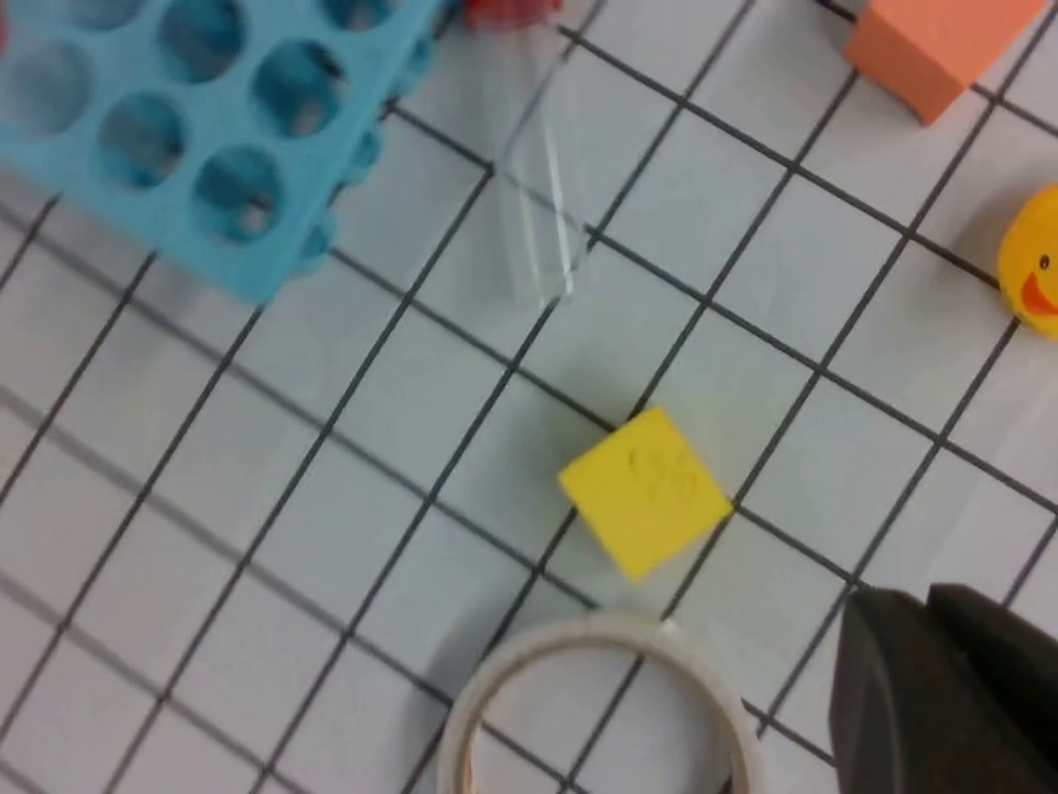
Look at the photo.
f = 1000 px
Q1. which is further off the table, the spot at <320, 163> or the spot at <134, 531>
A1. spot at <320, 163>

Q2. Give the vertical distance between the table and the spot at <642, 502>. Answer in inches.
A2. 1.4

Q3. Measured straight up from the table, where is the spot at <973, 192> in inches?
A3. 0.0

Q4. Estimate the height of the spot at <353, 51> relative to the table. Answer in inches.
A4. 2.0

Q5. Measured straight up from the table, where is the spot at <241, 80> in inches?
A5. 2.0

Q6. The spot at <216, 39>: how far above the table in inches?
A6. 1.7

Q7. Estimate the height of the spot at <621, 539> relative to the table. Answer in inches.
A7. 1.4

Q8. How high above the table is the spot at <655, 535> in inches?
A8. 1.4

